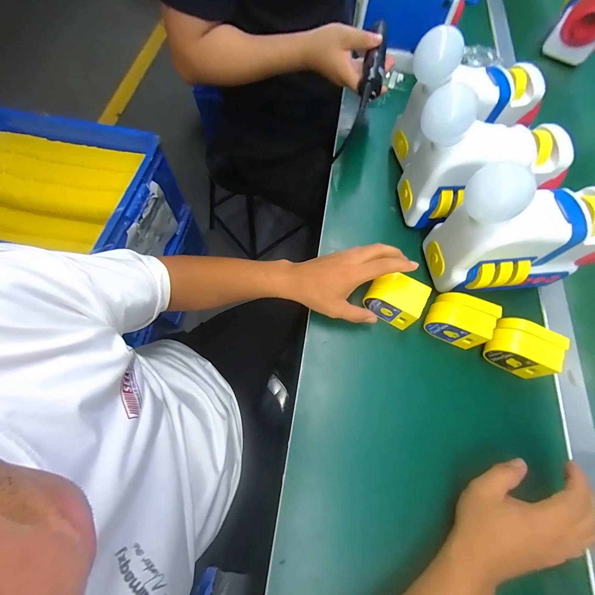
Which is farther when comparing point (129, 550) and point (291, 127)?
point (291, 127)

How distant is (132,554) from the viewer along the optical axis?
22.9 centimetres

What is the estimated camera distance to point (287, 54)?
48.8 cm

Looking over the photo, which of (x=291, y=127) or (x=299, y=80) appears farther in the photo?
(x=291, y=127)

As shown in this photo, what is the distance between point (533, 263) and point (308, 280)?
30.3cm

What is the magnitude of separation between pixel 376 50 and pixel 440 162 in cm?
25.8

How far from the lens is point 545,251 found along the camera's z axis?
0.340 m

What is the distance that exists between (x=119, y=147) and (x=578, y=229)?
103.9 cm

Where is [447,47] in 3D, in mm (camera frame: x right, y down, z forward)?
(192, -320, 357)

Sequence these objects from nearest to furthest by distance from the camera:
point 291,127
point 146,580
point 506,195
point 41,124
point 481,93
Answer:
1. point 146,580
2. point 506,195
3. point 481,93
4. point 291,127
5. point 41,124

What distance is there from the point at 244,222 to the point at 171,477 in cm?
111.4

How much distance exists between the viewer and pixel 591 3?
573 millimetres

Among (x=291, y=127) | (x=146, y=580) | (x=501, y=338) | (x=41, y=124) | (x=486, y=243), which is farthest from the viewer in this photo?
(x=41, y=124)

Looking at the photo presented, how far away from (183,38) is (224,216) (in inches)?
30.51

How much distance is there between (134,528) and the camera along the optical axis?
0.797 ft

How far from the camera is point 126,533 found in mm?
235

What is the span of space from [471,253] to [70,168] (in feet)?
3.379

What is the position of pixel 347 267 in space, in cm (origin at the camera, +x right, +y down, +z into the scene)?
(6.4, -3.9, 36.0)

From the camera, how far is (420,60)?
0.385 m

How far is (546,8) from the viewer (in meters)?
1.564

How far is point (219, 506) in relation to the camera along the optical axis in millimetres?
397

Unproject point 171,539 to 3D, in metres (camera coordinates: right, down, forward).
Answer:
(-0.120, 0.231, 0.266)

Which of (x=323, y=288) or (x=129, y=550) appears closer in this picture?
(x=129, y=550)
